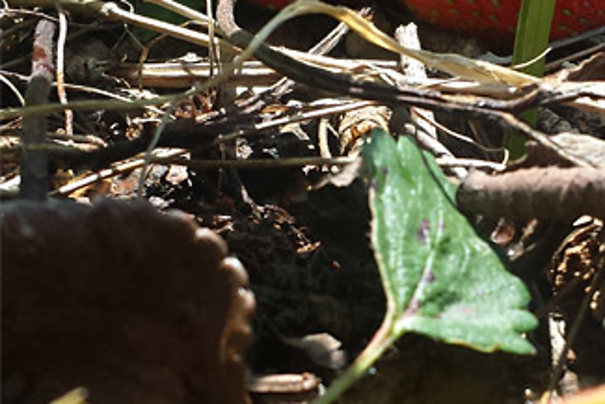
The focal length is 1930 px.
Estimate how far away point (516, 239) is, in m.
0.213
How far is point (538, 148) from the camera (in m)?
0.211
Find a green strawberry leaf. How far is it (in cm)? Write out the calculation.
Location: (438, 257)
Opposite edges: (367, 142), (509, 352)
Size in pixels = √((509 - 367)² + (352 - 142)²) = 254 px
Actual size ≈ 2.6 cm
Distance = focal length · actual size / size in pixels = 1930 · 2.6 / 254 = 19.8 cm
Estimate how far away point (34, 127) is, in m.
0.212
